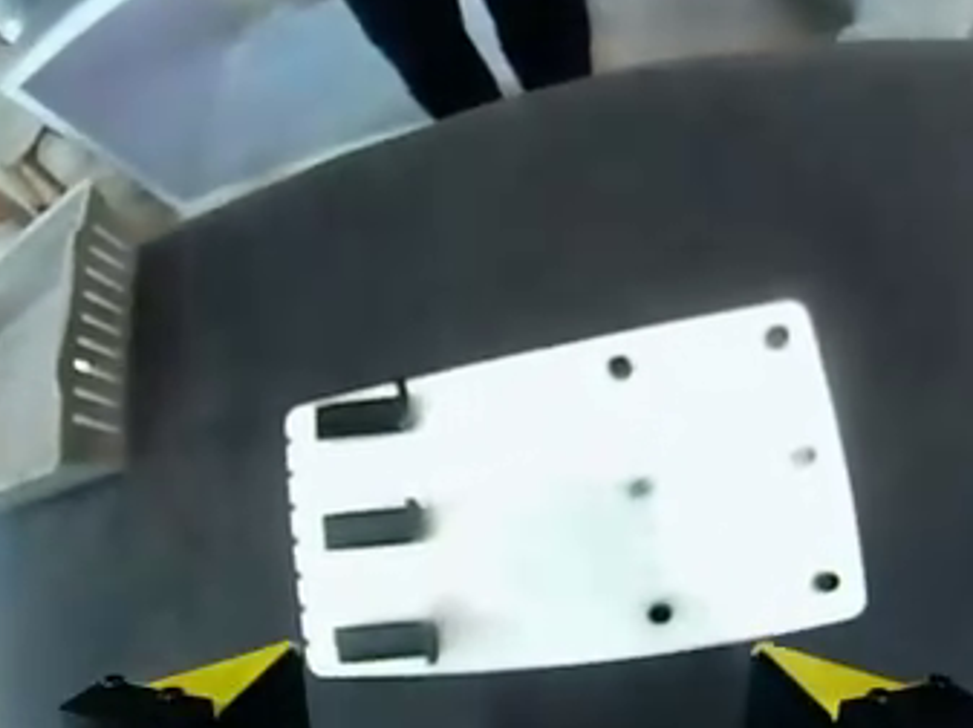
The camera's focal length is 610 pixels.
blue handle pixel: no blue handle in this image
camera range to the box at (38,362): 44.1 centimeters
